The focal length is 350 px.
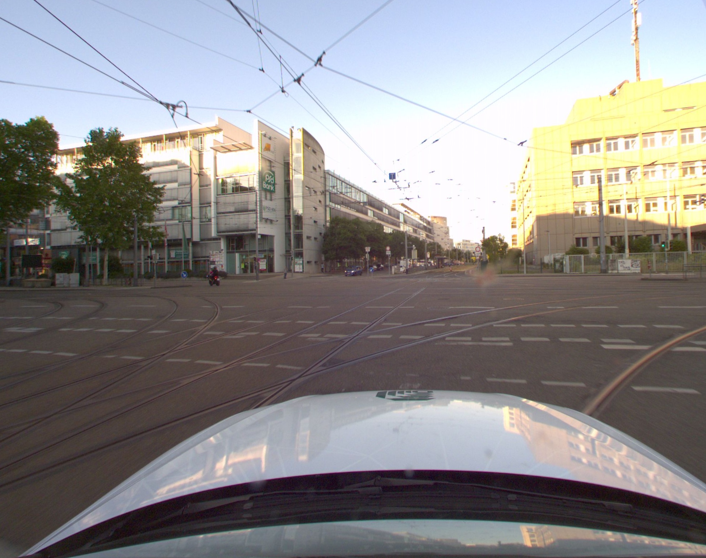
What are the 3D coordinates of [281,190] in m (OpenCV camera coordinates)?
(-12.33, -15.68, 63.37)

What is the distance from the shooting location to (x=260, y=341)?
779 centimetres

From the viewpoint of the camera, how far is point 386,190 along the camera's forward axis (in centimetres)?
2089

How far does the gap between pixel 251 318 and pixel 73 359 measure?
4751mm

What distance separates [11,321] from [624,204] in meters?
60.9

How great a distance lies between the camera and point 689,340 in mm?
5827

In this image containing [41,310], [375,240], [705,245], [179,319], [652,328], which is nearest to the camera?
[652,328]

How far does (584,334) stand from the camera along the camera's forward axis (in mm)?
6632

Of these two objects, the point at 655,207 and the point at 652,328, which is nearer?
the point at 652,328

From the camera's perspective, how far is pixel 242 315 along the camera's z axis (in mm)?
12587

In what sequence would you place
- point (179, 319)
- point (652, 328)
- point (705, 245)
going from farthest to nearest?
point (705, 245) → point (179, 319) → point (652, 328)

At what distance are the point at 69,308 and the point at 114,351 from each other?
41.2ft

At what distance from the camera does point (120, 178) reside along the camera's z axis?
120 ft

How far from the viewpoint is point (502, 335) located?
7238mm

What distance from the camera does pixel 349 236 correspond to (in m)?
61.8

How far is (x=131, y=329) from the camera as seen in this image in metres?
10.3

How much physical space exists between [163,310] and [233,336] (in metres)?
7.38

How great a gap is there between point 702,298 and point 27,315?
25.7m

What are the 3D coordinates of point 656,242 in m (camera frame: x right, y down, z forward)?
(43.14, -5.02, 43.76)

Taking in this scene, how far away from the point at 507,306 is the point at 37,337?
43.3 feet

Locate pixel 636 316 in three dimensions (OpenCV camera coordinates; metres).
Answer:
(7.51, 1.00, 8.37)

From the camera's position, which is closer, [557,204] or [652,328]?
[652,328]

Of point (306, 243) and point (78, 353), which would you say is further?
point (306, 243)
